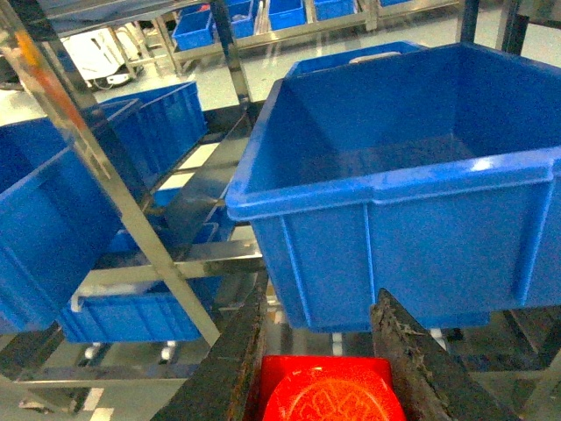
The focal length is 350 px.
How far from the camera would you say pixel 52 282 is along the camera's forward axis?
1.559 ft

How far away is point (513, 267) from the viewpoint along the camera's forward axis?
28.8cm

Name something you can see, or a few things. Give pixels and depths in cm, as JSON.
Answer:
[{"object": "red block", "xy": [329, 392], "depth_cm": 7.2}]

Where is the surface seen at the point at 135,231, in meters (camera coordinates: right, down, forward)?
(-0.206, 0.019, 0.470)

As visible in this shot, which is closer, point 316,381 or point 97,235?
point 316,381

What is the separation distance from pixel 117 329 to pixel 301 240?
83.6 cm

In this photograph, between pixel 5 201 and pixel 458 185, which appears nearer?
pixel 458 185

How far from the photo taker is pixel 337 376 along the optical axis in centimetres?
7.7

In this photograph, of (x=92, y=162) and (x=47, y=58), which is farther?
(x=92, y=162)

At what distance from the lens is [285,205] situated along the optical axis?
0.260m

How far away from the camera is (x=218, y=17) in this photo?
937mm

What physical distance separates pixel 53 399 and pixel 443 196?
1.308 m

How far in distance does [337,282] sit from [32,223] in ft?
1.331

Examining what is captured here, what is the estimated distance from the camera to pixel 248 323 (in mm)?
77

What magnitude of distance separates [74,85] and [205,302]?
0.398 m

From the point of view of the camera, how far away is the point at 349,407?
0.229 feet

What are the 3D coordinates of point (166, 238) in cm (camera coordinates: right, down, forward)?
(-18.7, 3.2, 53.5)

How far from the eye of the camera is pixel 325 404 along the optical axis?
0.070 m
